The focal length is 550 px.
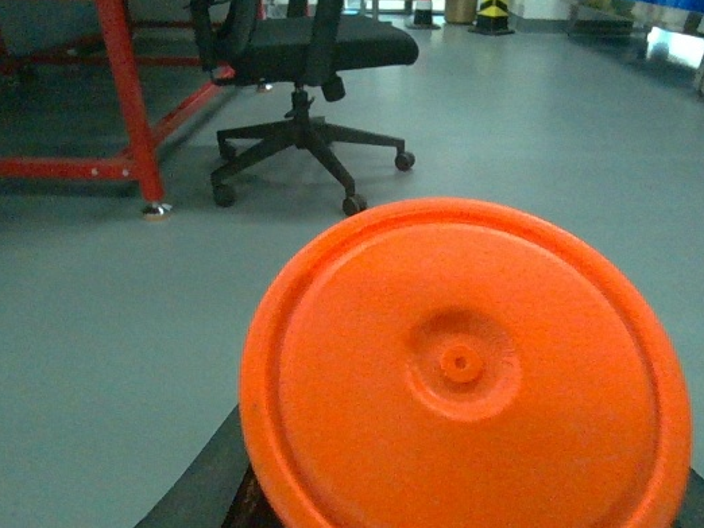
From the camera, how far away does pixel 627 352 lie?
6.2cm

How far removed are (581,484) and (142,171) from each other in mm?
1447

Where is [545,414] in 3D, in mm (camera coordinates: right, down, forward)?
(23, 18, 62)

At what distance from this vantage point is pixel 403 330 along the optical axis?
63 millimetres

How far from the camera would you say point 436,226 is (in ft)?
0.215

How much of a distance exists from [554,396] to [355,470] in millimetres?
25

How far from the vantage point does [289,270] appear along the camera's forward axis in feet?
0.220

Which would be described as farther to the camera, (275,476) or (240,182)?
(240,182)

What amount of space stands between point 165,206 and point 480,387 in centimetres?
147.0

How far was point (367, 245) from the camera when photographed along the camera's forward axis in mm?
66

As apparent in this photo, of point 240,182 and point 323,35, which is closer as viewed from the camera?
point 323,35

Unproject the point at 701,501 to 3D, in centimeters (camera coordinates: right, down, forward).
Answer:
(4.5, 3.1, 6.7)

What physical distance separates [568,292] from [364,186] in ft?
5.118

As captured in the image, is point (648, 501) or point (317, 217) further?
point (317, 217)

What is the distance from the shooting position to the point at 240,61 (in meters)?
1.309

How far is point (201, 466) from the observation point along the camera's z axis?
0.073m

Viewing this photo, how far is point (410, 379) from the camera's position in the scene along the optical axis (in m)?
0.063
